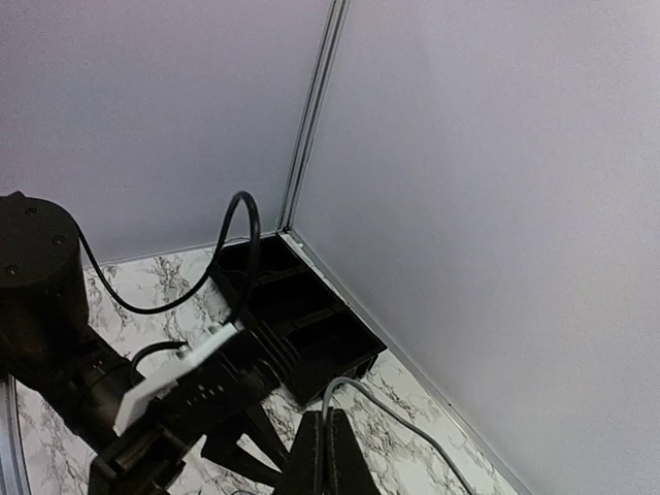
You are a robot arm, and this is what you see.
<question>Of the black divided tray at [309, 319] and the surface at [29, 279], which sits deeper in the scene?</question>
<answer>I think the black divided tray at [309, 319].</answer>
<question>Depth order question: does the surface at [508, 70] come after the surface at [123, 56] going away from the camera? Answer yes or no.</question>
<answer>no</answer>
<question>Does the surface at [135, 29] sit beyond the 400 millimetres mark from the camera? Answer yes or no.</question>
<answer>yes</answer>
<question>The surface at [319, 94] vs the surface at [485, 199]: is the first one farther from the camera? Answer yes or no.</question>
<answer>yes</answer>
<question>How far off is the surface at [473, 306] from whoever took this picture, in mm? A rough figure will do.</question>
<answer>That's 576 millimetres.</answer>
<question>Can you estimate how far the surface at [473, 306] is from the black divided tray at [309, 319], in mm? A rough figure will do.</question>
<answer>They're about 291 millimetres apart.</answer>
